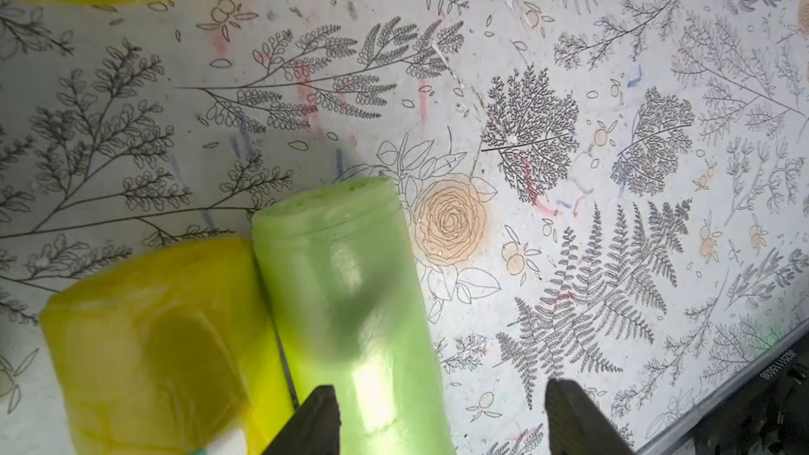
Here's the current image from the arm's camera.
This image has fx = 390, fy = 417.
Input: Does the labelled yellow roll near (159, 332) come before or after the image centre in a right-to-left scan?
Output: after
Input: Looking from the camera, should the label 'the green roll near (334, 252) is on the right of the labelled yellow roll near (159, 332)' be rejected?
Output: no
